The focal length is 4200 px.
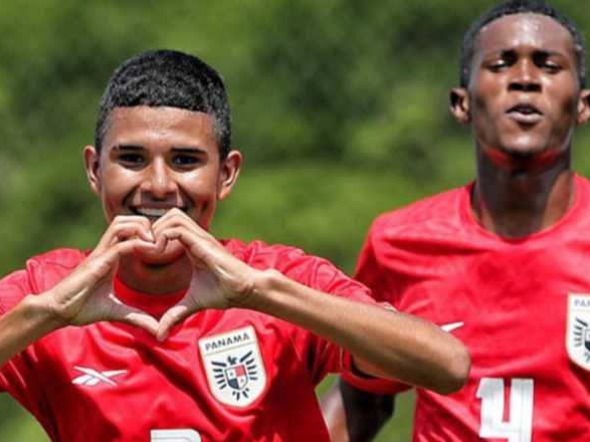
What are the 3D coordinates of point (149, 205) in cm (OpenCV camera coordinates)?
(-43, -5, 1244)

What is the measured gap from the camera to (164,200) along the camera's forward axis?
12.4m

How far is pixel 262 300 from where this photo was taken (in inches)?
466

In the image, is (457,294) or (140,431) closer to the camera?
(140,431)

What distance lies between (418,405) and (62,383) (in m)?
3.16

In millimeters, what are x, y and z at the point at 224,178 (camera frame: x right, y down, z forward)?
(-220, -133, 13104)

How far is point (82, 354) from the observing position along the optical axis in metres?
12.7

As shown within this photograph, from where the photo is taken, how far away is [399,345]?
12076mm

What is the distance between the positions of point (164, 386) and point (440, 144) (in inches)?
754

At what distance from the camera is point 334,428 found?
15992mm

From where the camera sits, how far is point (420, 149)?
31837 mm

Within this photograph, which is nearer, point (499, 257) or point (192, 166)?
point (192, 166)

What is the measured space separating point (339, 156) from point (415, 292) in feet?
54.9

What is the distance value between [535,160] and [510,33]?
0.56m

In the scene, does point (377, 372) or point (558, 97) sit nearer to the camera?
point (377, 372)

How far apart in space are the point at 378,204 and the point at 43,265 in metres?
17.8

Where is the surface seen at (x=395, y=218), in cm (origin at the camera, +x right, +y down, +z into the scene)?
(39, -1, 1614)

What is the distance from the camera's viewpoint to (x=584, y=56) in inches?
639

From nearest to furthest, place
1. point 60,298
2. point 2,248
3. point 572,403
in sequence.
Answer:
point 60,298
point 572,403
point 2,248

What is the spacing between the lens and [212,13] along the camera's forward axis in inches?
1272

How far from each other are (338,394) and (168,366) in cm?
350

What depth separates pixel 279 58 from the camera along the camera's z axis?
3228 cm

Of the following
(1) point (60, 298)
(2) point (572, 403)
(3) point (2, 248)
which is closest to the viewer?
(1) point (60, 298)
